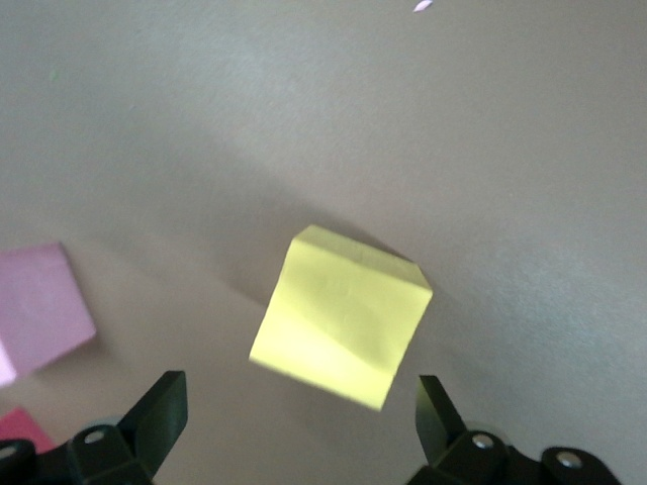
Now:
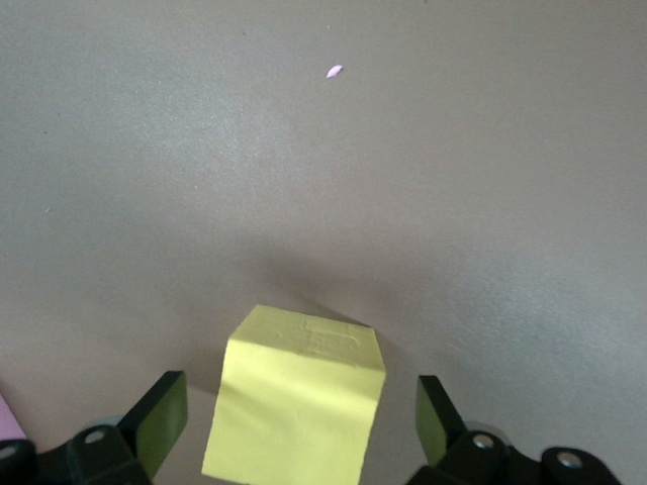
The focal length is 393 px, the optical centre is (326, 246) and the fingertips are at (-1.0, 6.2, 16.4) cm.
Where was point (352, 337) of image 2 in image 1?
[398, 265]
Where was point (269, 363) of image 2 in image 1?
[326, 266]
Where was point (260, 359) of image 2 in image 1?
[319, 261]
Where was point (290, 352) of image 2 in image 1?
[348, 259]
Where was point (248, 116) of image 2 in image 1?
[330, 41]
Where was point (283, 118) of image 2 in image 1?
[364, 49]
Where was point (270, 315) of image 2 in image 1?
[325, 233]
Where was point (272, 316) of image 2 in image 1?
[327, 234]
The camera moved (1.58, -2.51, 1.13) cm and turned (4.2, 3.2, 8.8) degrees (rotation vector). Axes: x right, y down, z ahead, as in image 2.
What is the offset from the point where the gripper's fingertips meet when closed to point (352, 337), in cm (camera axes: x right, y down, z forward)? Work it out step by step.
Same point in image 1: (398, 265)
Lens distortion: small
With the camera's turn undone = (398, 265) rotated by (-4.2, -3.2, -8.8) degrees = (380, 284)
Parallax in y = 284 - 337 = -53 px
Pixels from centre = 284 - 246 = 38 px
Depth = (focal length * move down - pixels from centre * move ahead) / parallax = (393 * (-2.51) - 38 * 1.13) / (-53) = (-986.43 - 42.94) / (-53) = -1029.37 / (-53) = 19.4 cm
Right of the camera = (x - centre x) * depth / focal length = (352 - 326) * 19.4 / 393 = 1.3 cm
Down from the camera = (y - centre y) * depth / focal length = (337 - 246) * 19.4 / 393 = 4.5 cm
Offset = (right, down, depth) - fingertips = (1.3, 4.5, 19.4) - (-1.0, 6.2, 16.4) = (2.3, -1.7, 3.0) cm
Between the fingers? no
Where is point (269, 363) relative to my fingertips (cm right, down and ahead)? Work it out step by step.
Same point in image 1: (326, 266)
Lens distortion: small
With the camera's turn undone = (326, 266) rotated by (-4.2, -3.2, -8.8) degrees = (309, 296)
Parallax in y = 296 - 363 = -67 px
Pixels from centre = 296 - 246 = 50 px
Depth = (focal length * move down - pixels from centre * move ahead) / parallax = (393 * (-2.51) - 50 * 1.13) / (-67) = (-986.43 - 56.5) / (-67) = -1042.93 / (-67) = 15.6 cm
Right of the camera = (x - centre x) * depth / focal length = (269 - 326) * 15.6 / 393 = -2.3 cm
Down from the camera = (y - centre y) * depth / focal length = (363 - 246) * 15.6 / 393 = 4.6 cm
Offset = (right, down, depth) - fingertips = (-2.3, 4.6, 15.6) - (-1.0, 6.2, 16.4) = (-1.3, -1.6, -0.8) cm
Between the fingers? maybe
